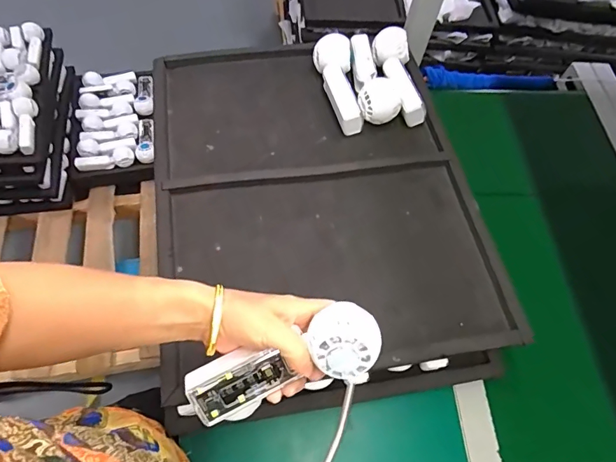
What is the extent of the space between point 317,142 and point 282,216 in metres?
0.14

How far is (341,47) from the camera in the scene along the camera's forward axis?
2.207ft

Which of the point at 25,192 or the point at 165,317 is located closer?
the point at 165,317

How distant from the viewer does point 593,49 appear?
138.8cm

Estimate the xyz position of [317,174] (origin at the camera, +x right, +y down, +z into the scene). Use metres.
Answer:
(0.014, -0.080, 0.601)

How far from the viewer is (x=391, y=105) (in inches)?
24.45

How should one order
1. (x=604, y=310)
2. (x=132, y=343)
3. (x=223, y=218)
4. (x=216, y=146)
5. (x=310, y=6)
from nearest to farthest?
(x=132, y=343) → (x=223, y=218) → (x=216, y=146) → (x=604, y=310) → (x=310, y=6)

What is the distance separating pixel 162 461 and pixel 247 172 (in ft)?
1.18

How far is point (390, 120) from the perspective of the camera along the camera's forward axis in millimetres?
649

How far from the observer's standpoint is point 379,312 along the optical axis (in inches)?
19.60

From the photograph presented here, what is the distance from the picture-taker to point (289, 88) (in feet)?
2.26

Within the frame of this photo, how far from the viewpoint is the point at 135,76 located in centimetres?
155.8

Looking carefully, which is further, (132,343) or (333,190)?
(333,190)

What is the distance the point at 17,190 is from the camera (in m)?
1.31

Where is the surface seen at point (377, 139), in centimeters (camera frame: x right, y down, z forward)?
(10.5, -13.9, 64.4)

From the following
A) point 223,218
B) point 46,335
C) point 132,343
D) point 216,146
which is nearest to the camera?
point 46,335

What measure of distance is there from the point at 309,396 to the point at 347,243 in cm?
19.6

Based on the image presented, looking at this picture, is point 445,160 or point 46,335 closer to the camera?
point 46,335

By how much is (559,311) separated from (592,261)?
72.3cm

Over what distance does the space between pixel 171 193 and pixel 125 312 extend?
0.25m

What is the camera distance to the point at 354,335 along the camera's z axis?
351mm

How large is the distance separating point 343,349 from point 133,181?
1.28m

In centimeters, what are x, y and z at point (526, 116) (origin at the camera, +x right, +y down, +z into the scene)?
(48.6, -25.5, 94.5)
